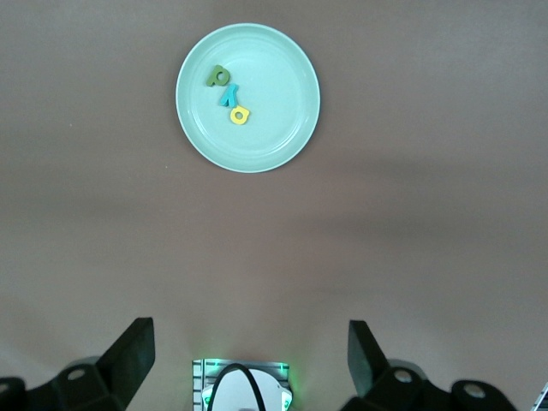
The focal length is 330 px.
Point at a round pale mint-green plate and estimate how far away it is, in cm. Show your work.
Pixel: (271, 68)
Edges: (195, 45), (300, 149)
Span in pixels = √((300 - 195)² + (149 - 45)²) = 148 px
Real span ≈ 19.6 cm
Depth = focal length · real span / span in pixels = 330 · 19.6 / 148 = 43.7 cm
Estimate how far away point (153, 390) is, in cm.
69.9
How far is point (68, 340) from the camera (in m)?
0.64
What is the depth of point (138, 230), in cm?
55.5
